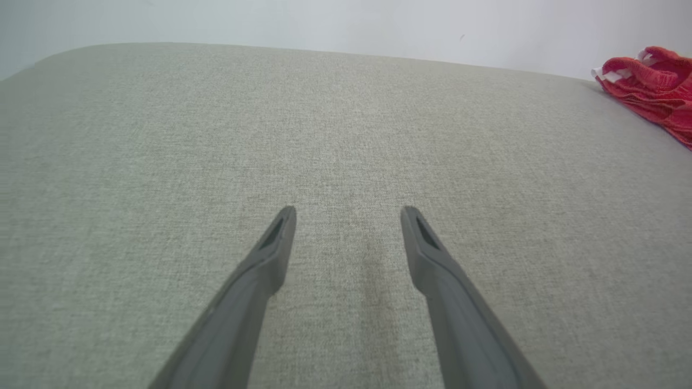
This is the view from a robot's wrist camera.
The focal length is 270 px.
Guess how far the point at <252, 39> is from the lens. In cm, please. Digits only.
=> 46.7
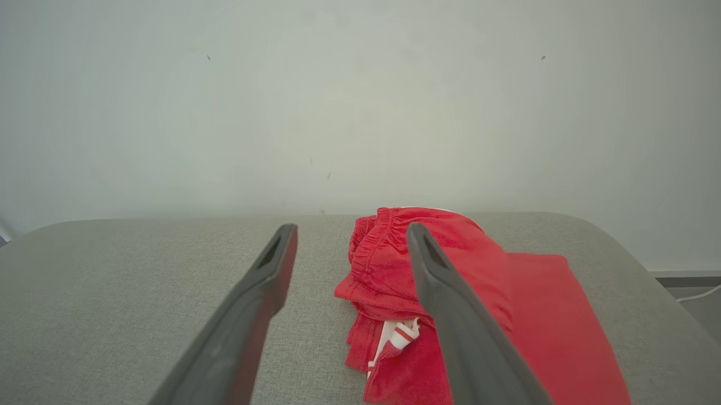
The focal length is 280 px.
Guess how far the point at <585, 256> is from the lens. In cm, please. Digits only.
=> 33.4
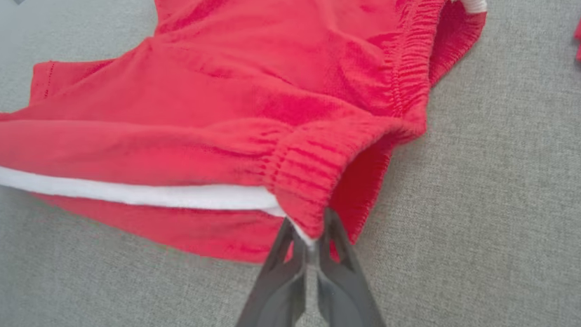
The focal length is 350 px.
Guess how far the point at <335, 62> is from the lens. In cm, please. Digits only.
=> 17.8
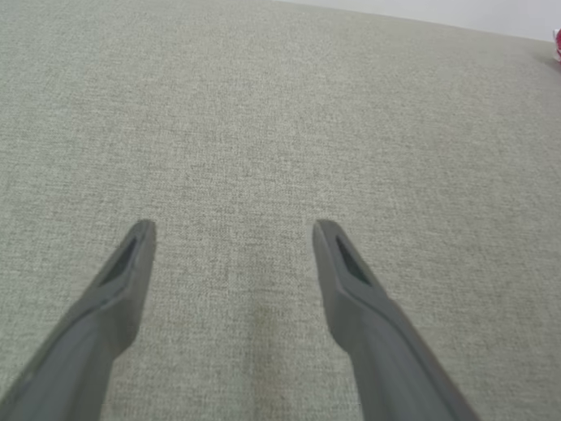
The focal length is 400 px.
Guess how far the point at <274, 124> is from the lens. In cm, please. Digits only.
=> 20.5
